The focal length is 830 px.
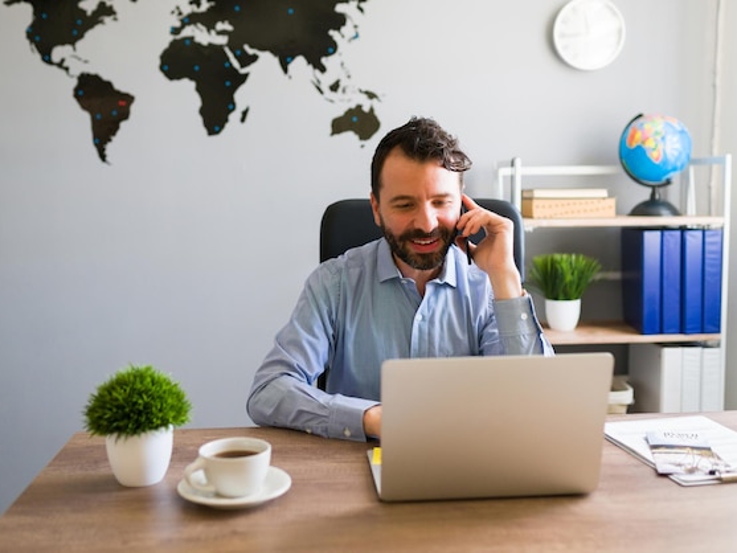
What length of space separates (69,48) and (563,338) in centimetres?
178

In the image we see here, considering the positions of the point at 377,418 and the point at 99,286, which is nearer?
the point at 377,418

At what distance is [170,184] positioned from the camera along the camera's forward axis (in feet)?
8.74

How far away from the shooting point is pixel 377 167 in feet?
5.46

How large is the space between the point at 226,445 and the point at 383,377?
256mm

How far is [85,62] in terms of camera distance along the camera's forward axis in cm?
259

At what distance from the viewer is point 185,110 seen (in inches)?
104

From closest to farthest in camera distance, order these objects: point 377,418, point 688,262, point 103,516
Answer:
point 103,516, point 377,418, point 688,262

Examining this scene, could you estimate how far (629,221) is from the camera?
8.11ft

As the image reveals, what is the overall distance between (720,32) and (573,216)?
0.85 m

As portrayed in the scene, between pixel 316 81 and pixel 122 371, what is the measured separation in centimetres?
171

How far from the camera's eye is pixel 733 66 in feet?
8.82

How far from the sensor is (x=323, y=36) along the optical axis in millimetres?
2642

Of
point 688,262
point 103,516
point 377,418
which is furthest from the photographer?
point 688,262

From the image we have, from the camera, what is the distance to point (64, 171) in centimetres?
263

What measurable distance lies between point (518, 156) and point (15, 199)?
1.63m

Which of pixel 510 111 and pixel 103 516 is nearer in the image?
pixel 103 516

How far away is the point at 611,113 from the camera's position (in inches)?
108

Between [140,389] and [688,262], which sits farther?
[688,262]

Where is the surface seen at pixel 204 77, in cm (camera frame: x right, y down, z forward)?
(-52, -63, 262)

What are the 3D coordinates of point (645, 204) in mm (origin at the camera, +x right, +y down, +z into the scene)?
(863, -225, 2600)

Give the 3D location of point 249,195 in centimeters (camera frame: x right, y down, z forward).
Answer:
(-39, -27, 269)

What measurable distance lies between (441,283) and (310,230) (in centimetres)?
111
